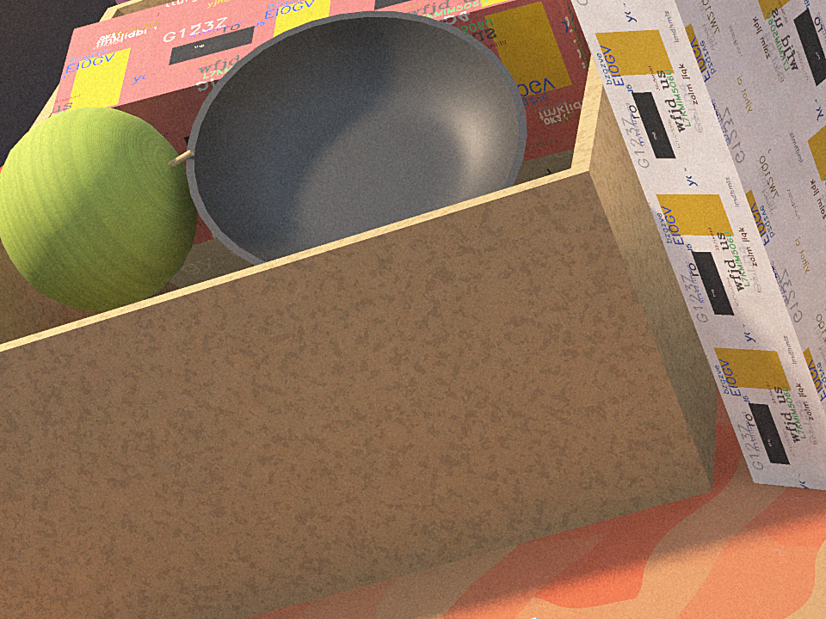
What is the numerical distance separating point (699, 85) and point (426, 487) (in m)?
0.180

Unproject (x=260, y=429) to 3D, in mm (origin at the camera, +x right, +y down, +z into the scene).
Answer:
(-50, 40, 911)

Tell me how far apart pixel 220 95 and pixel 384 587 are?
0.650 ft

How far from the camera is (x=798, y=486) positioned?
2.886 feet

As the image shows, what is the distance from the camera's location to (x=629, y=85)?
0.831 meters

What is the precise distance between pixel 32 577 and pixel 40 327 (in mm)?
149

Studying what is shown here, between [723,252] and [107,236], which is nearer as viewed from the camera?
[723,252]

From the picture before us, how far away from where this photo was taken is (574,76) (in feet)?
3.385

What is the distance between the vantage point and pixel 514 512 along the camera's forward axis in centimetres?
91.3

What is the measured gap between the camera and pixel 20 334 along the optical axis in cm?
104.9

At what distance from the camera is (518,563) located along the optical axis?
2.974 feet

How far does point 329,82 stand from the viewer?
1.020 meters

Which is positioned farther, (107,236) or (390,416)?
(107,236)

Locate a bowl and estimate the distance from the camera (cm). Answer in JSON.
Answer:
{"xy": [351, 132], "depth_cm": 101.2}

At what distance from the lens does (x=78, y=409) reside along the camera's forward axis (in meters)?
0.916

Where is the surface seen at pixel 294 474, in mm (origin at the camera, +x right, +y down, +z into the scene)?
(-39, 55, 917)

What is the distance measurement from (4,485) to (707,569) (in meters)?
0.243
